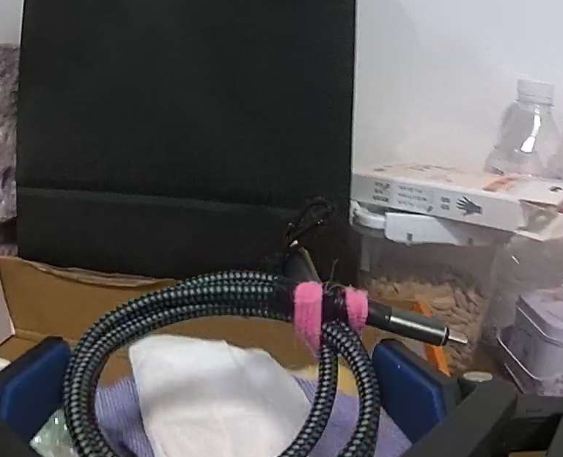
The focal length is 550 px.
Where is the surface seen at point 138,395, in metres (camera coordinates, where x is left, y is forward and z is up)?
(0.063, 0.232, -0.076)

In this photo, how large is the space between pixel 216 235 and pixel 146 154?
0.08m

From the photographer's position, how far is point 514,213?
1.051ft

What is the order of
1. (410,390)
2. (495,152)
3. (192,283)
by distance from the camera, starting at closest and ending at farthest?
(410,390) < (192,283) < (495,152)

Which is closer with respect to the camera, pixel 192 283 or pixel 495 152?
pixel 192 283

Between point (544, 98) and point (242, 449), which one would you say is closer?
point (242, 449)

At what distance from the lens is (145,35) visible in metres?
0.35

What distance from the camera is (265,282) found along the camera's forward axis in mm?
160

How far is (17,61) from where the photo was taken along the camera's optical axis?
0.39 metres

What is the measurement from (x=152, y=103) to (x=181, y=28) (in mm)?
56

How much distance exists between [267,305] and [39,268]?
0.958ft

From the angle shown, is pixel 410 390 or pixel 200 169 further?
pixel 200 169

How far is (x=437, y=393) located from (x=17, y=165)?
1.230 ft

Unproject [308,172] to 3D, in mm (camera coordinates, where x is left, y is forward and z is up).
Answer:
(-18, 353, 36)

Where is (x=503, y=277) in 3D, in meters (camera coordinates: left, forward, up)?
(-0.181, 0.416, -0.040)

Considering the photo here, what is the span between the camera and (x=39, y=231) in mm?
393

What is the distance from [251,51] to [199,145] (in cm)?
7.3

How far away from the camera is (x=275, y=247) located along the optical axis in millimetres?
370

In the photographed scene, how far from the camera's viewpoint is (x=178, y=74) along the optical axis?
0.35 metres

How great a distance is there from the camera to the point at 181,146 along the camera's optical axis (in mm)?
366

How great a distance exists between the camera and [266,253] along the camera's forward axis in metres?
0.37

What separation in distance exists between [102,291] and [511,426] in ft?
1.14

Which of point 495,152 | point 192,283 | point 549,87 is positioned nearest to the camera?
point 192,283
